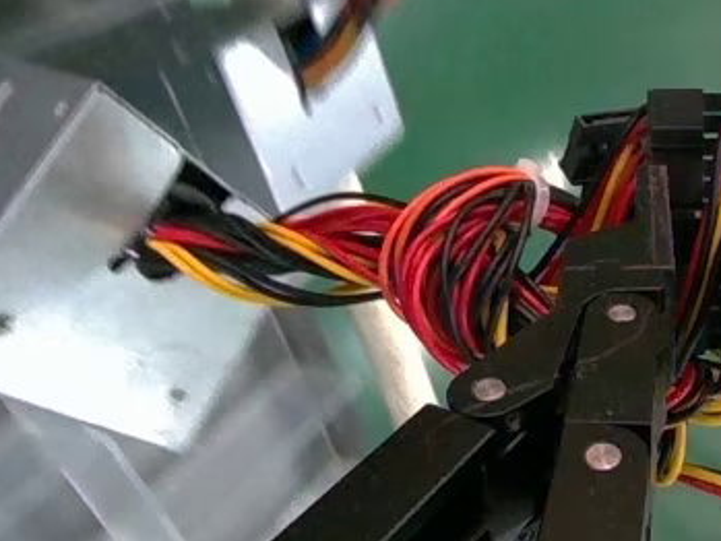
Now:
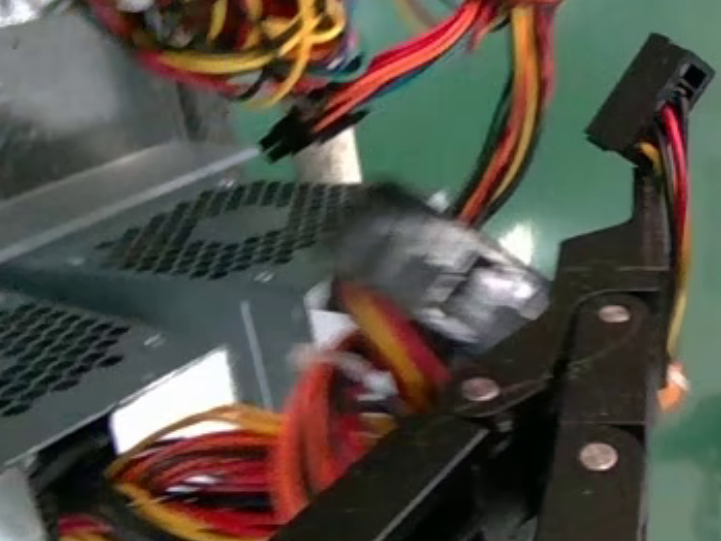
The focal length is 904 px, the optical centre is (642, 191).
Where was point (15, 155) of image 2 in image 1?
out of view
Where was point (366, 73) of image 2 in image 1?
out of view
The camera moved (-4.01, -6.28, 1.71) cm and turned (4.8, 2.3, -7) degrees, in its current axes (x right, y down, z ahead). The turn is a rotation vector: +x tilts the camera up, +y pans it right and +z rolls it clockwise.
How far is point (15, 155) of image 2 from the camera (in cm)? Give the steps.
Match in image 1: out of view, so can't triangulate
Depth: about 30.9 cm
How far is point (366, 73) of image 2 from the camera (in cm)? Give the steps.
Match in image 1: out of view, so can't triangulate
Depth: about 23.8 cm
